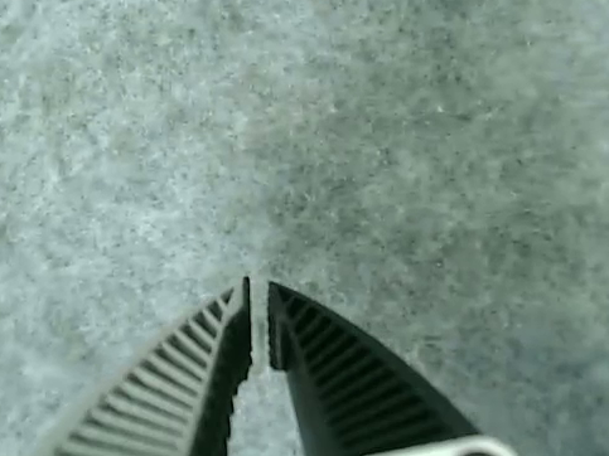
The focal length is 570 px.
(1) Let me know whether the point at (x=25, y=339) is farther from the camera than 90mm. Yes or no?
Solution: Yes.
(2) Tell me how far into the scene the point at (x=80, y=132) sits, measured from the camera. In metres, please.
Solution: I'd estimate 0.159m.
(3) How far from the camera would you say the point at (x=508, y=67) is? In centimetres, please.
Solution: 14.7cm, roughly.
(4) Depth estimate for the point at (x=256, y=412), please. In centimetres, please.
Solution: Somewhere near 15.5cm.
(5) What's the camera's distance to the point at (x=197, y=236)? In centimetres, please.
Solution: It's roughly 15.6cm from the lens.
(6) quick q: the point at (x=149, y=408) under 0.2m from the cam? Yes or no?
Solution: Yes.
